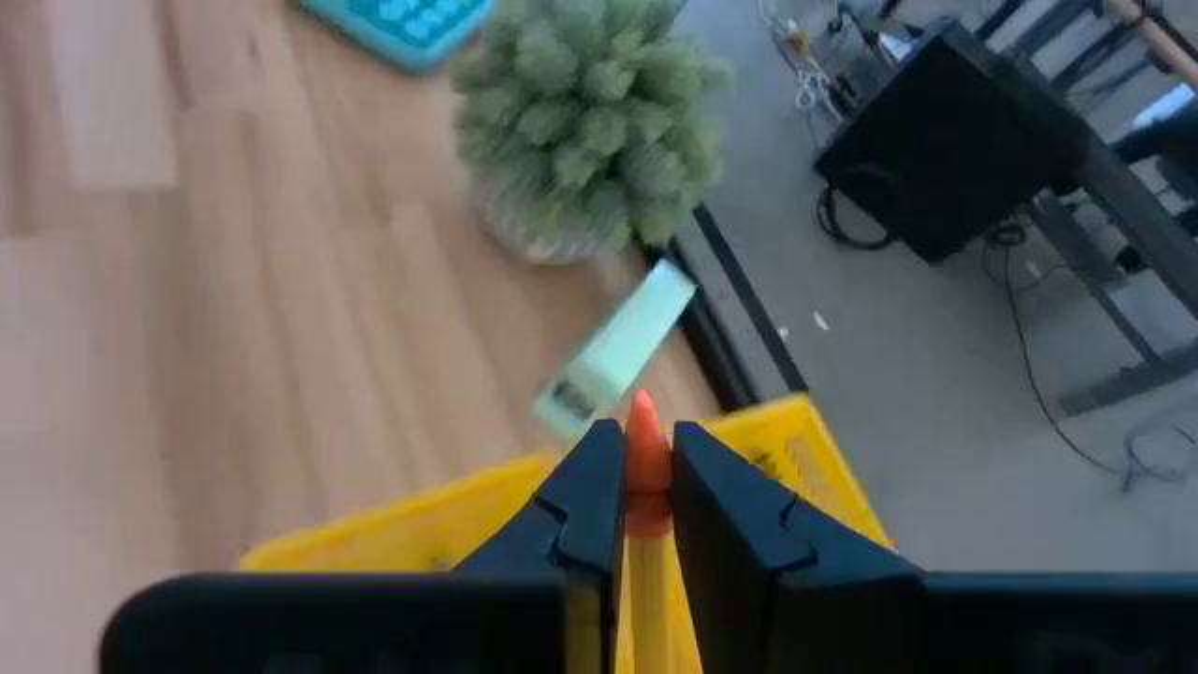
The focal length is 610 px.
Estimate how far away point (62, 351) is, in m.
0.241
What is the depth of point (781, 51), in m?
2.593
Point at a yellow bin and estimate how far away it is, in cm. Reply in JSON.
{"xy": [418, 534], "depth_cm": 22.8}
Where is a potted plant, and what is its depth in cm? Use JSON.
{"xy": [588, 139], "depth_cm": 26.6}
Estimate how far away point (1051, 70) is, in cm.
215.3
